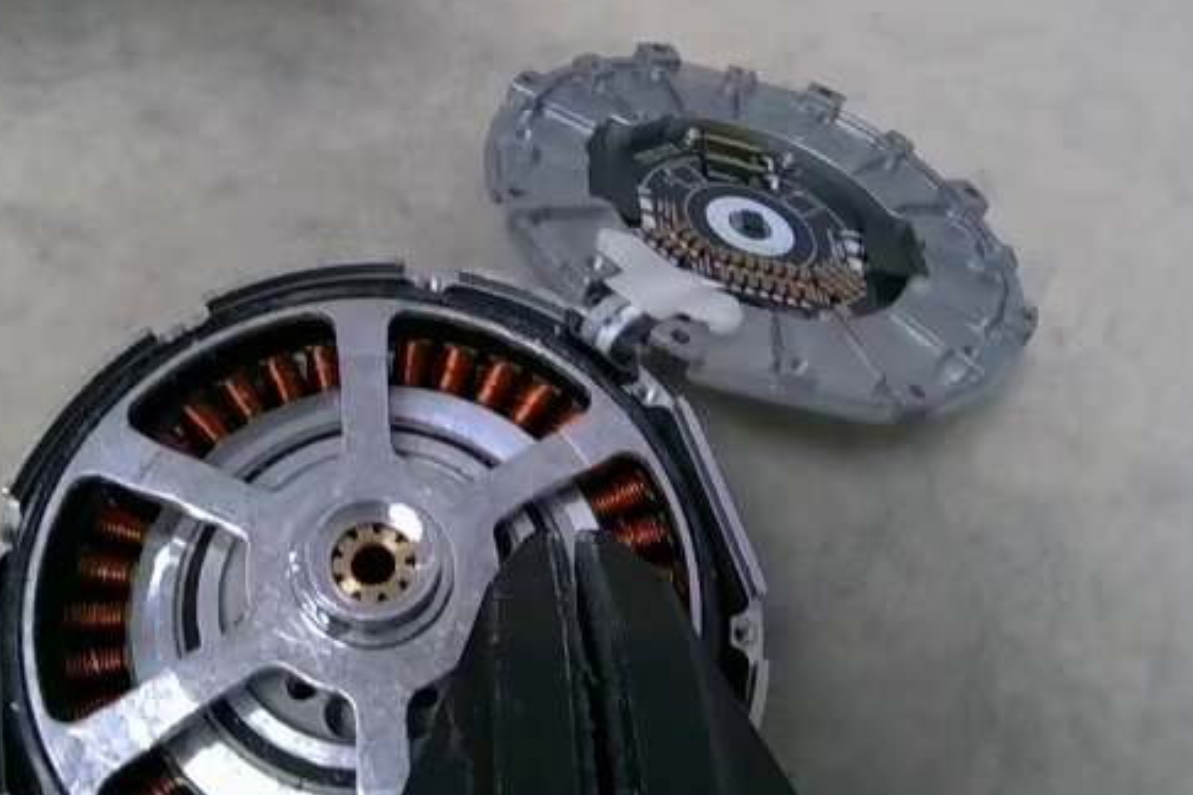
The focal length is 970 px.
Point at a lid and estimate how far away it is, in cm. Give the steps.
Position in the image: (803, 263)
Edges: (520, 77), (990, 384)
Apparent size = √((990 − 520)² + (384 − 77)²) = 561 px
True size ≈ 8.5 cm
Distance = focal length × true size ÷ apparent size = 970 × 8.5 ÷ 561 = 14.7 cm
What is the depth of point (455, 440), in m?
0.117
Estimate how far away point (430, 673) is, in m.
0.097
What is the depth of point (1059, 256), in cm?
16.5
